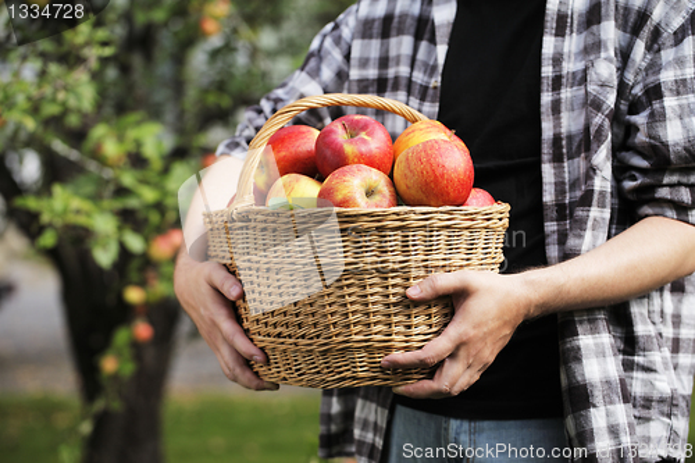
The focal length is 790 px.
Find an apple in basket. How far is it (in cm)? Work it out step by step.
Position in the image: (434, 174)
Edge pixels: (394, 177), (471, 173)
Apparent size = sqrt((471 - 394)^2 + (177 - 173)^2) = 77 px
Real size: about 8.0 cm
Depth = focal length * real size / apparent size = 790 * 8.0 / 77 = 82.1 cm
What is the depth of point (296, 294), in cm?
80.4
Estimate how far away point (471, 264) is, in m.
0.813
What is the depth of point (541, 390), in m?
0.938
